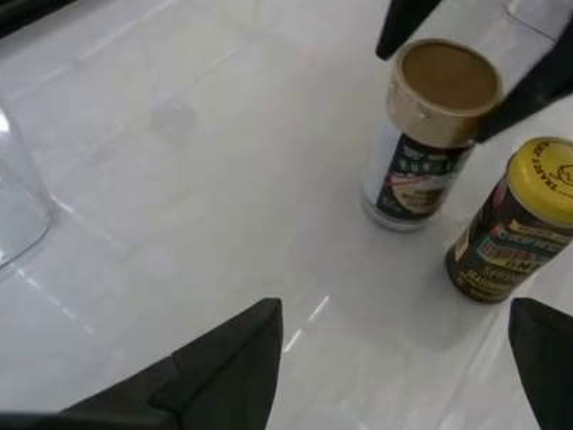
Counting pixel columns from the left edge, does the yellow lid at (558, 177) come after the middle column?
Yes.
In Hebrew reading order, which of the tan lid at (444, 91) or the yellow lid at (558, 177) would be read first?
The yellow lid.
